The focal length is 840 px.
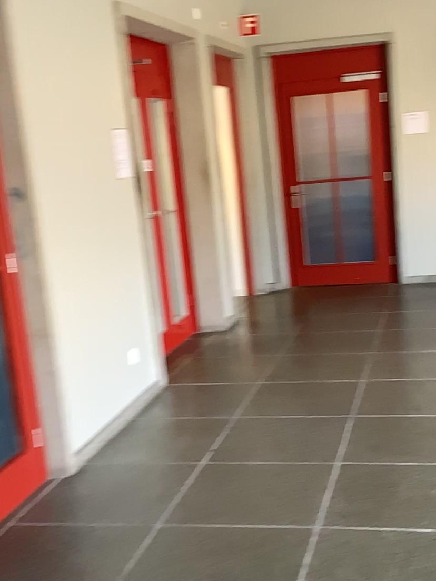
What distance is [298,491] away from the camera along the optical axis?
3.77 meters

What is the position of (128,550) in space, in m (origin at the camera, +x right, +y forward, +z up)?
(-0.35, 3.38, -1.04)

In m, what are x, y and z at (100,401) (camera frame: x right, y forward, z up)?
(-0.68, 4.97, -0.65)

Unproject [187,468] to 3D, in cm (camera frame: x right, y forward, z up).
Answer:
(-15, 419, -88)

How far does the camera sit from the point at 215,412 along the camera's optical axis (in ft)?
16.4

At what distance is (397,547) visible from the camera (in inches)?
125

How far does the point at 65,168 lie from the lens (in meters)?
4.67

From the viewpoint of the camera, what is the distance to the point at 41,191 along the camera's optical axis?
173 inches

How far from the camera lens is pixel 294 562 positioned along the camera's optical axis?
3146 mm

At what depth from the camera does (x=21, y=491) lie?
4.04m

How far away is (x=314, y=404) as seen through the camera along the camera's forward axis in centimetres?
495

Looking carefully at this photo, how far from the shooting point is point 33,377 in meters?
4.19
